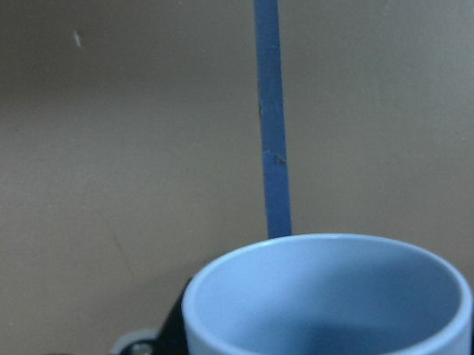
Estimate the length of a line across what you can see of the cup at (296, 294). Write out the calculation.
Physical size ≈ 9.5 cm
Endpoints: (184, 294), (470, 294)
Apparent size = 470 − 184 = 286 px
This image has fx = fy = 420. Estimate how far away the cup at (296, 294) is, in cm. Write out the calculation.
Distance from the camera = focal length × physical size ÷ apparent size = 420 × 9.5 ÷ 286 = 14.0 cm
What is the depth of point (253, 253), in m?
0.156
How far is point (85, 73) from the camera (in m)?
0.161
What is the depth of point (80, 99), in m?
0.160
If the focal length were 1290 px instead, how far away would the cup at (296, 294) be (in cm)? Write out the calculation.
Distance from the camera = focal length × physical size ÷ apparent size = 1290 × 9.5 ÷ 286 = 42.8 cm
